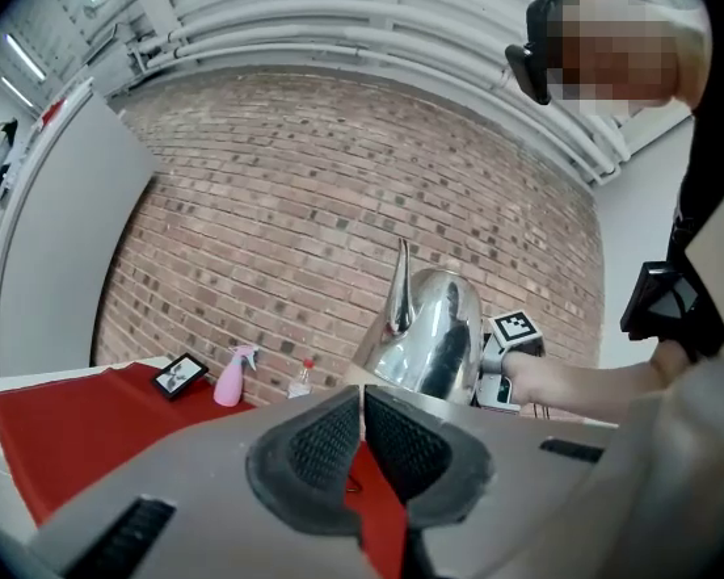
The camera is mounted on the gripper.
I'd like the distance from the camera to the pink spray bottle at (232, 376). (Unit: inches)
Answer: 20.2 inches
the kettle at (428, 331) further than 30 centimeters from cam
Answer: No
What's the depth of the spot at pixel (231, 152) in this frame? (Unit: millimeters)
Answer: 706 millimeters
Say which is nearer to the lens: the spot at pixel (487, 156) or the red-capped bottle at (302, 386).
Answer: The red-capped bottle at (302, 386)
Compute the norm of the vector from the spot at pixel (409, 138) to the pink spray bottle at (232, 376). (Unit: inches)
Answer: 46.9 inches
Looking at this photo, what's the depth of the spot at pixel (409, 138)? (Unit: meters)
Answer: 0.789 meters
